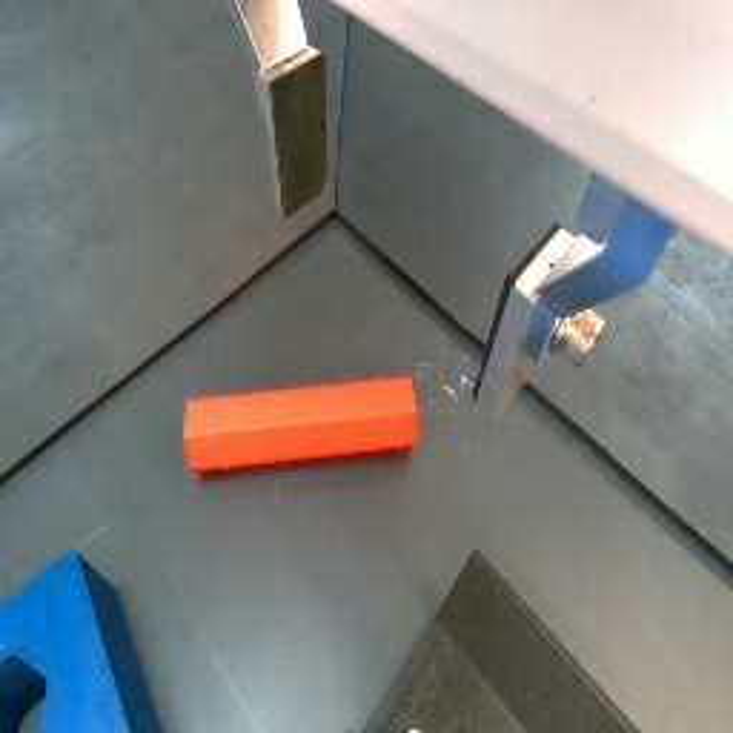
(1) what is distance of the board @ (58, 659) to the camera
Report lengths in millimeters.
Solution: The board @ (58, 659) sits about 209 mm away.
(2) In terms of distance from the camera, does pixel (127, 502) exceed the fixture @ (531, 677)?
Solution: yes
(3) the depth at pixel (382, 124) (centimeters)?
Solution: The depth is 40.5 cm.
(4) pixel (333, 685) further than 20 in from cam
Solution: no
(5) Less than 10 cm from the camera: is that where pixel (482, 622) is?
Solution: no
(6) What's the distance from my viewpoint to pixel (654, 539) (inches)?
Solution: Close to 11.4 in.
